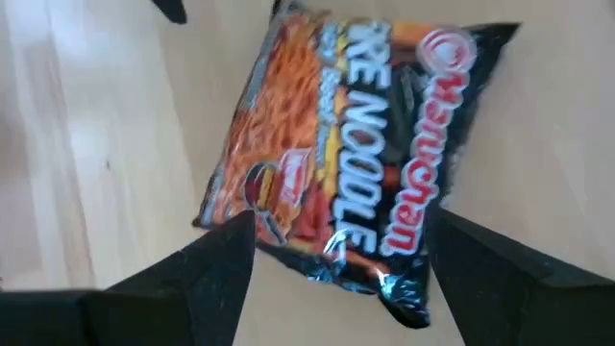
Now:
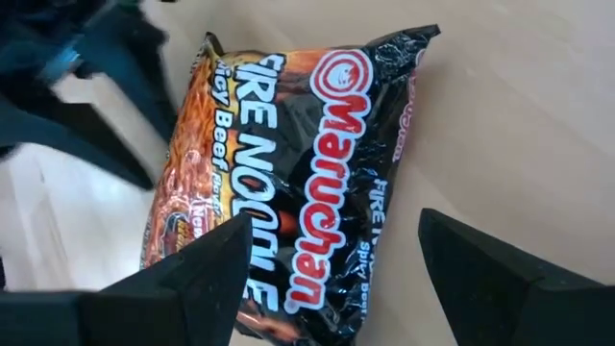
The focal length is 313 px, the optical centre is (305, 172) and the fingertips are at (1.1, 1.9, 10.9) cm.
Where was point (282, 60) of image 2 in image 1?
[388, 27]
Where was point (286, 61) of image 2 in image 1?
[393, 29]
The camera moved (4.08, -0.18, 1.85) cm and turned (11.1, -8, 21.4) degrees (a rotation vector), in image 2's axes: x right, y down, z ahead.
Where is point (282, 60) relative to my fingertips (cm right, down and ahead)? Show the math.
In image 1: (388, 27)
Lens distortion: small
With the camera's turn undone = (388, 27) rotated by (-11.1, 8, -21.4) degrees = (381, 64)
Parallax in x = 381 - 282 = 99 px
Pixels from centre = 381 - 305 = 76 px
Depth = (focal length × move right - pixels from centre × move ahead) / parallax = (313 × 4.08 - 76 × 1.85) / 99 = (1277.04 - 140.6) / 99 = 1136.44 / 99 = 11.5 cm
Right of the camera = (x - centre x) × depth / focal length = (282 - 305) × 11.5 / 313 = -0.8 cm
Down from the camera = (y - centre y) × depth / focal length = (60 - 172) × 11.5 / 313 = -4.1 cm
Offset = (right, down, depth) - fingertips = (-0.8, -4.1, 11.5) - (1.1, 1.9, 10.9) = (-1.9, -6.0, 0.6) cm
Would the fingertips close on that exact spot? no
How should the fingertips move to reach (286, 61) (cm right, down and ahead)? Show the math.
In image 1: (393, 29)
Lens distortion: small
With the camera's turn undone = (393, 29) rotated by (-11.1, 8, -21.4) degrees = (386, 64)
Parallax in x = 386 - 286 = 100 px
Pixels from centre = 386 - 305 = 81 px
Depth = (focal length × move right - pixels from centre × move ahead) / parallax = (313 × 4.08 - 81 × 1.85) / 100 = (1277.04 - 149.85) / 100 = 1127.19 / 100 = 11.3 cm
Right of the camera = (x - centre x) × depth / focal length = (286 - 305) × 11.3 / 313 = -0.7 cm
Down from the camera = (y - centre y) × depth / focal length = (61 - 172) × 11.3 / 313 = -4.0 cm
Offset = (right, down, depth) - fingertips = (-0.7, -4.0, 11.3) - (1.1, 1.9, 10.9) = (-1.8, -5.9, 0.4) cm
Would the fingertips close on that exact spot? no
